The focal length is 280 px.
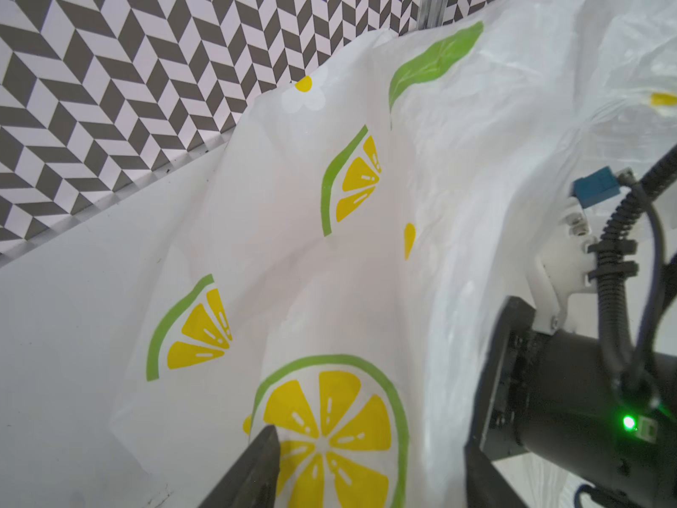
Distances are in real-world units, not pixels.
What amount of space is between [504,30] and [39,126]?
0.379 metres

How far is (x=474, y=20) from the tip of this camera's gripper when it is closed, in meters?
0.159

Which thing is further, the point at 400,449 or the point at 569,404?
the point at 569,404

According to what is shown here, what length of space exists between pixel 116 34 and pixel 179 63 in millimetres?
53

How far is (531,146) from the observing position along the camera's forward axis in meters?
0.088

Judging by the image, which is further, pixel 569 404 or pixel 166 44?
pixel 166 44

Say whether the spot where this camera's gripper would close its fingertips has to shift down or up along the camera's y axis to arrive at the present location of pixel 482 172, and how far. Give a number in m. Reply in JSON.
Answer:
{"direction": "up", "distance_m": 0.080}

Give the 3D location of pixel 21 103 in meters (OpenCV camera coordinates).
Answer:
(-0.271, -0.119, 0.269)

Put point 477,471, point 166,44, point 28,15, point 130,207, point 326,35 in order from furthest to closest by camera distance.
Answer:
point 326,35
point 130,207
point 166,44
point 28,15
point 477,471

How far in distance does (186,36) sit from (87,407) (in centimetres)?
34.0

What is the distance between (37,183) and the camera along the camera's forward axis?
307mm

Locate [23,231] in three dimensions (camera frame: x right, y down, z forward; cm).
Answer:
(-33.5, -2.1, 32.3)

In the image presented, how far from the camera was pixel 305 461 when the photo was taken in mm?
84

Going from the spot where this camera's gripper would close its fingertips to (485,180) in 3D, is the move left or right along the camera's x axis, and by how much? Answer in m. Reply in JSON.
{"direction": "right", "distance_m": 0.040}

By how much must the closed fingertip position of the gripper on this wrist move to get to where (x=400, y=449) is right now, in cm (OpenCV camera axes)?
(1.4, -0.5, -1.3)

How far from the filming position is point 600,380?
99mm

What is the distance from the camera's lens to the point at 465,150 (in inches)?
3.49

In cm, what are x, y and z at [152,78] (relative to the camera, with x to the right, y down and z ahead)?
(-19.0, -16.7, 31.5)

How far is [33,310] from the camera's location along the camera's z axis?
28.5 centimetres

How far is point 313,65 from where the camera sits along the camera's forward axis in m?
0.421

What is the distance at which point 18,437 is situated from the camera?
0.235 meters

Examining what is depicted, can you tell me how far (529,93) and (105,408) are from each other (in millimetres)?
348

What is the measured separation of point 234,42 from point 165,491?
1.359 ft

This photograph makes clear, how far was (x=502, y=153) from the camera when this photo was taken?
0.287ft

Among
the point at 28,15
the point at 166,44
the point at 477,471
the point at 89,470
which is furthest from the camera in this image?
the point at 166,44

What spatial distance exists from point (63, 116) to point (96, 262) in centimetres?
13.1

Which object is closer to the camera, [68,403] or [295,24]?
[68,403]
